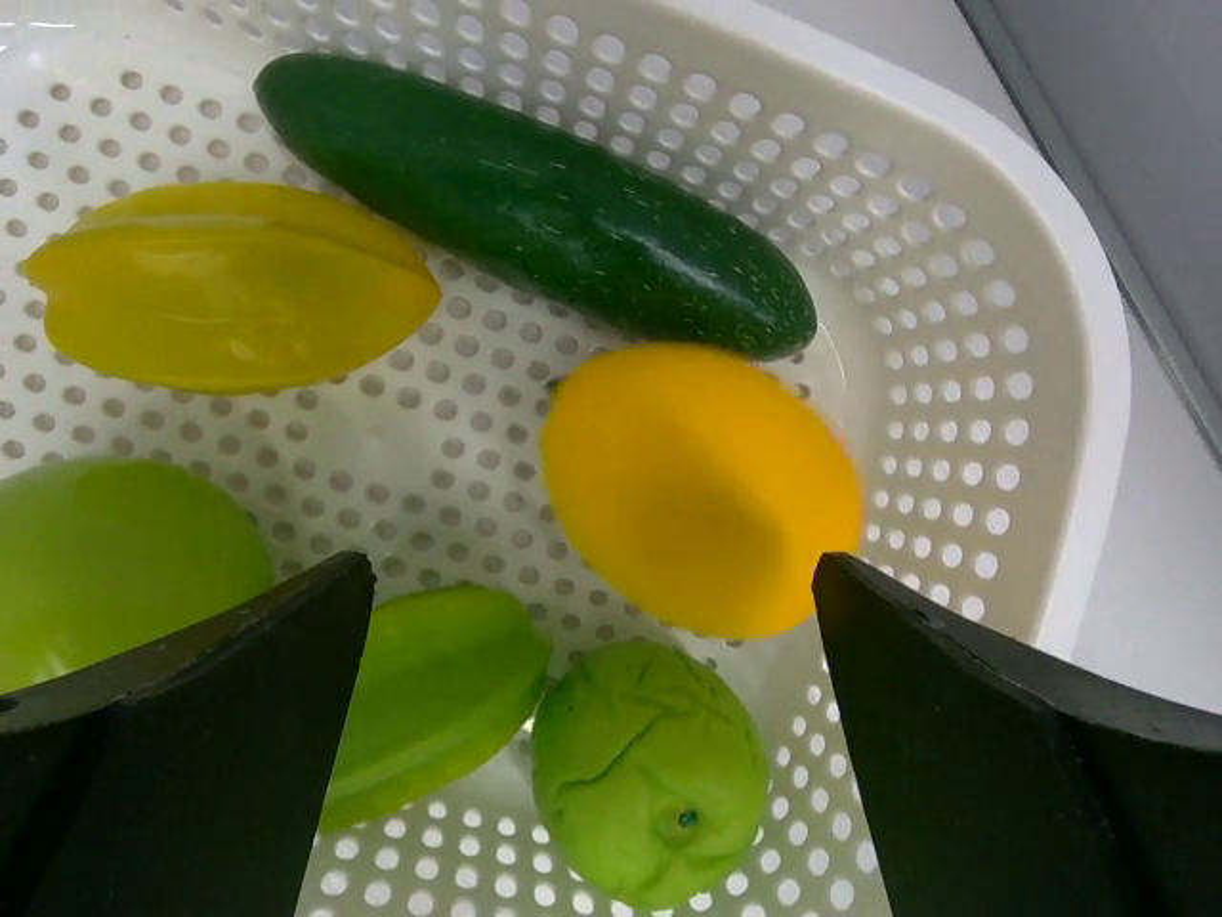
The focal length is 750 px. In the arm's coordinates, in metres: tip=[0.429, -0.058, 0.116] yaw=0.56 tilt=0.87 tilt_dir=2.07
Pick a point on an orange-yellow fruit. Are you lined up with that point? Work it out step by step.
Orange-yellow fruit: at (697, 488)
Where the gripper would land, going straight down: (582, 542)
Offset right in the image ≈ 0.028 m
Offset up in the image ≈ 0.014 m
Image right, in the arm's axes = (cos(yaw), sin(yaw)) = (cos(0.56), sin(0.56)) = (0.847, 0.531)
Image up, in the arm's axes = (-sin(yaw), cos(yaw)) = (-0.531, 0.847)
Move = offset right · image right + offset up · image up = 0.028 · (0.847, 0.531) + 0.014 · (-0.531, 0.847) = (0.016, 0.027) m
Goal = tip + move = (0.429, -0.058) + (0.016, 0.027) = (0.445, -0.031) m
Length of the move = √(0.016² + 0.027²) = 0.031 m
Lined up (within 0.02 m)? 0.031 ≥ 0.02, so no
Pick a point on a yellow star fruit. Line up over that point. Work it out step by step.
Yellow star fruit: at (230, 287)
Where the gripper would land, going straight down: (582, 542)
Offset right in the image ≈ -0.084 m
Offset up in the image ≈ 0.062 m
Image right, in the arm's axes = (cos(yaw), sin(yaw)) = (cos(0.56), sin(0.56)) = (0.847, 0.531)
Image up, in the arm's axes = (-sin(yaw), cos(yaw)) = (-0.531, 0.847)
Move = offset right · image right + offset up · image up = -0.084 · (0.847, 0.531) + 0.062 · (-0.531, 0.847) = (-0.104, 0.008) m
Goal = tip + move = (0.429, -0.058) + (-0.104, 0.008) = (0.325, -0.050) m
Length of the move = √((-0.104)² + 0.008²) = 0.104 m
Lined up to begin with (within 0.02 m)? 0.104 ≥ 0.02, so no
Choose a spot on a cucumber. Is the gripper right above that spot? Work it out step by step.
Cucumber: at (535, 201)
Where the gripper would land, going straight down: (582, 542)
Offset right in the image ≈ -0.013 m
Offset up in the image ≈ 0.087 m
Image right, in the arm's axes = (cos(yaw), sin(yaw)) = (cos(0.56), sin(0.56)) = (0.847, 0.531)
Image up, in the arm's axes = (-sin(yaw), cos(yaw)) = (-0.531, 0.847)
Move = offset right · image right + offset up · image up = -0.013 · (0.847, 0.531) + 0.087 · (-0.531, 0.847) = (-0.057, 0.067) m
Goal = tip + move = (0.429, -0.058) + (-0.057, 0.067) = (0.372, 0.009) m
Length of the move = √((-0.057)² + 0.067²) = 0.088 m
Lined up (within 0.02 m)? 0.088 ≥ 0.02, so no
